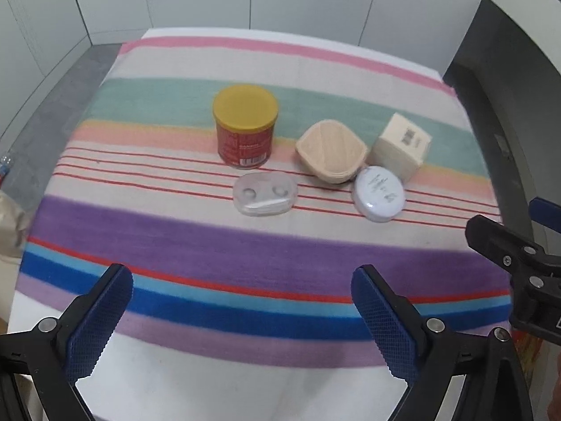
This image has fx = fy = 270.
Query: The white table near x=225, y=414 is how far from the beige pouch near x=332, y=152?
(A) 53.5cm (B) 24.3cm (C) 36.0cm (D) 16.3cm
Result: B
Query: To grasp the yellow lid, what opening width is needed?
(A) 2.5cm (B) 0.5cm (C) 5.5cm (D) 1.1cm
Result: C
Query: Tell me how far it is between the striped cloth near x=198, y=245 and the yellow lid near x=245, y=106.
(A) 24.2cm (B) 12.5cm (C) 6.5cm
Result: B
Query: So how far away from us is the yellow lid in this picture?
(A) 38.6cm (B) 13.1cm (C) 22.5cm (D) 7.7cm
Result: C
Query: The striped cloth — depth?
(A) 37.1cm (B) 22.9cm
Result: B
